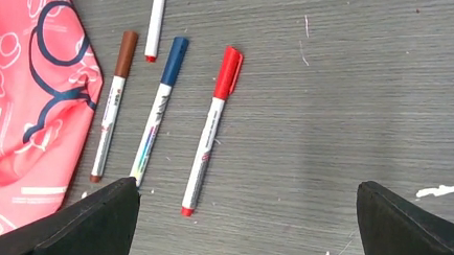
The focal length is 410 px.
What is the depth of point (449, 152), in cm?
26.8
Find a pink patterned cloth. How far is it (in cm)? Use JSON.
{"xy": [12, 75], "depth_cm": 38.2}
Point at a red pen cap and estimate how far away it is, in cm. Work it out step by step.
Position in the image: (232, 61)
Edges: (221, 98), (236, 49)
Apparent span = sqrt((236 - 221)^2 + (98 - 49)^2) = 51 px
True span: about 4.0 cm
Depth = focal length * true span / apparent span = 410 * 4.0 / 51 = 32.2 cm
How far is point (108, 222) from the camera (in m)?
0.120
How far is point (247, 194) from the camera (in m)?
0.324
